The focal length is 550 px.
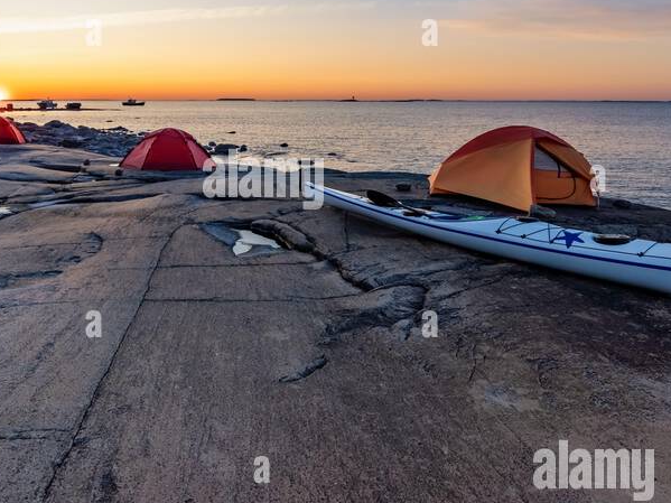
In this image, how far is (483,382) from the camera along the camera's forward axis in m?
5.07

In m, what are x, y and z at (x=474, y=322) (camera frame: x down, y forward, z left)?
(0.75, 6.27, -1.44)

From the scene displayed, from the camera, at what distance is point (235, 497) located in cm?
343

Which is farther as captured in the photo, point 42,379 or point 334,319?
point 334,319

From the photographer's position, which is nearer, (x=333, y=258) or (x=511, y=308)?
(x=511, y=308)

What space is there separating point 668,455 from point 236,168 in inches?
786

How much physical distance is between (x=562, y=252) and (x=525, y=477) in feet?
15.2

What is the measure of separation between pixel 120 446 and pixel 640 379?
431 cm

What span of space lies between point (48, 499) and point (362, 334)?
3.46 metres

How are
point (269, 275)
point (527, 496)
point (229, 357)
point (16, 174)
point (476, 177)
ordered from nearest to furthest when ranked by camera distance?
point (527, 496)
point (229, 357)
point (269, 275)
point (476, 177)
point (16, 174)

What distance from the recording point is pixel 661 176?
103 ft

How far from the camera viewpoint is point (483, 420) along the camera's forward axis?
4.49 meters

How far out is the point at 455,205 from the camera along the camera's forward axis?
45.8 feet

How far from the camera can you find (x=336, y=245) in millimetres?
9365

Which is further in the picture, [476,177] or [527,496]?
[476,177]

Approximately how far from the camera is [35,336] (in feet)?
18.1

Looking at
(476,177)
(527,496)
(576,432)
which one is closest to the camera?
(527,496)

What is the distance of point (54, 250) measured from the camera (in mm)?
8768

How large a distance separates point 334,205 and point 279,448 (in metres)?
8.32

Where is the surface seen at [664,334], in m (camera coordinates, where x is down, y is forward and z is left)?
(0.82, 6.13, -3.26)

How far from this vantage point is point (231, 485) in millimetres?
3535

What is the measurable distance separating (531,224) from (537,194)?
7038mm

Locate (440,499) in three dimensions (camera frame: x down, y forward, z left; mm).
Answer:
(1517, 3576, -612)
